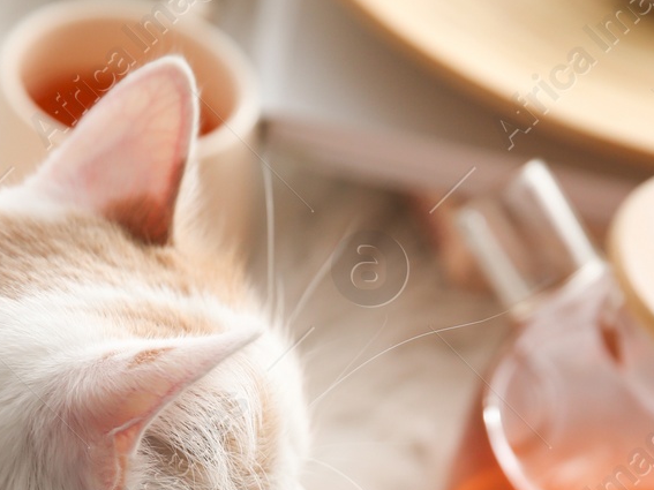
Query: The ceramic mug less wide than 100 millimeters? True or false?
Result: True.
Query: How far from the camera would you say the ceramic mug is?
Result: Around 567 millimeters.
